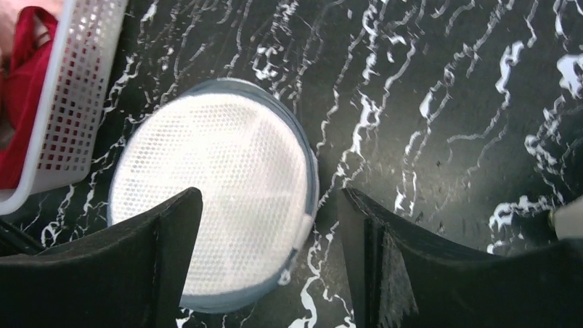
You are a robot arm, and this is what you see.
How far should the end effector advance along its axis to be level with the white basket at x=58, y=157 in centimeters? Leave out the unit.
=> 14.4
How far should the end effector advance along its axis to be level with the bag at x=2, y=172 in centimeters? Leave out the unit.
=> 10.4
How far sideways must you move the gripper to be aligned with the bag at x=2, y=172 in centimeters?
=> left: 26.6
